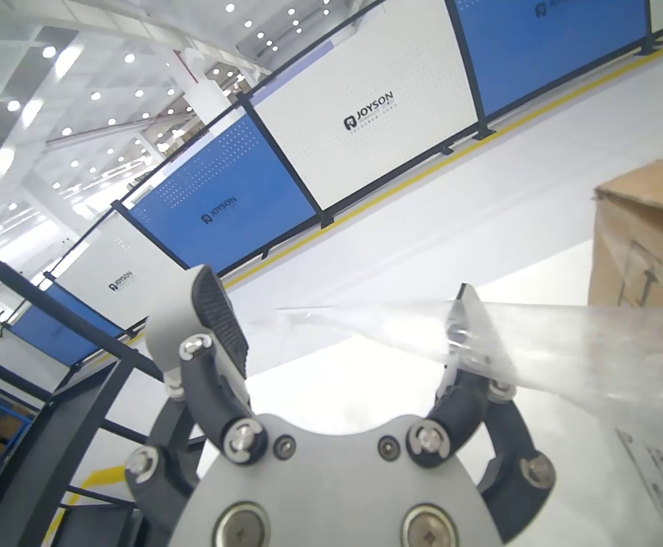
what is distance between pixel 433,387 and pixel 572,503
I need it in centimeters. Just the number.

12.0

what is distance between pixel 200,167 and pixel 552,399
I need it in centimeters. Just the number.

239.7

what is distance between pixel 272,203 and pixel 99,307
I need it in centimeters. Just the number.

240.3

